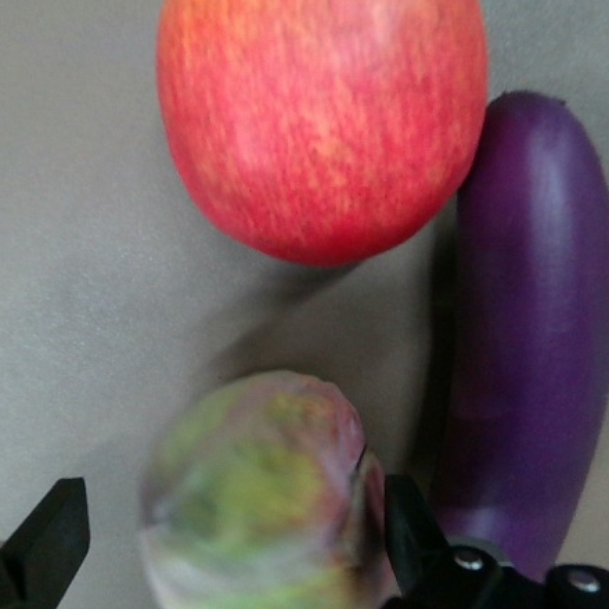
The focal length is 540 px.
If the eggplant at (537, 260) were pushed directly toward the centre of the photo, which way would it move in the image, right or left?
a: left
b: right
a
To carry the eggplant over to the fruit at (321, 83), should the arm head toward the left side of the frame?
a: no
b: yes
b
